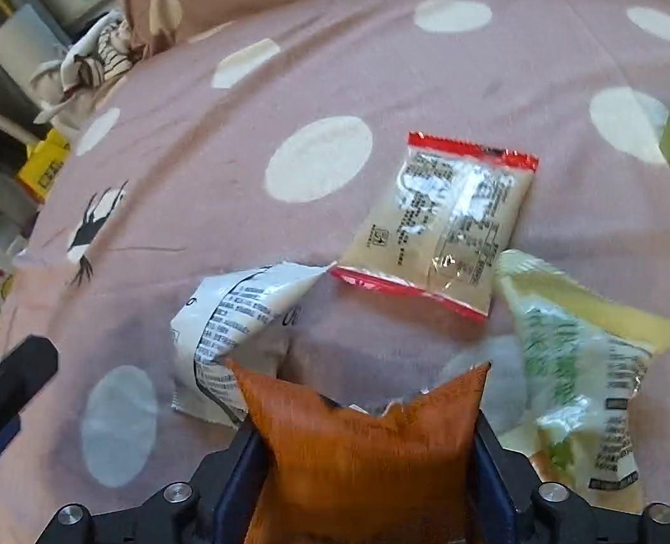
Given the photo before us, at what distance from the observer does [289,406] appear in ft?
0.32

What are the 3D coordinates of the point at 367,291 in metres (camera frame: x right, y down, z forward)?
(0.015, 0.009, 0.175)

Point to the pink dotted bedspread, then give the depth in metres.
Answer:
[346, 71], 0.267 metres

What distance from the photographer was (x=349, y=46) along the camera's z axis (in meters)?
0.29

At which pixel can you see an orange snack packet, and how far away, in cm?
(365, 472), 8.9 cm

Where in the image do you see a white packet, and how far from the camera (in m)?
(232, 335), 0.137 m

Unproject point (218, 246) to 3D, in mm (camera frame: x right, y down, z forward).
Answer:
(-68, -15, 221)

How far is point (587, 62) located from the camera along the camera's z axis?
206mm

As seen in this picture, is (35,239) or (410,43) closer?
(410,43)

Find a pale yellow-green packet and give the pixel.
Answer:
(575, 364)

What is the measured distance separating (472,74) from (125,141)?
0.31 meters

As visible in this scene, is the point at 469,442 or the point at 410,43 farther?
the point at 410,43

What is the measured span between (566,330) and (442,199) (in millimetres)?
89

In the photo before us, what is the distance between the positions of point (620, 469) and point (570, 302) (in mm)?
55

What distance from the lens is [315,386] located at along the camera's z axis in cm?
16.0

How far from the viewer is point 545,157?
17.9cm

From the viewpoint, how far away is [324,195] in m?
0.21

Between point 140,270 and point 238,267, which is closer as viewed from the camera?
point 238,267

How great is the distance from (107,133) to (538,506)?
0.47 m

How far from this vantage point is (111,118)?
14.94 inches

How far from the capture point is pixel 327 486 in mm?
92

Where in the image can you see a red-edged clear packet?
(451, 220)
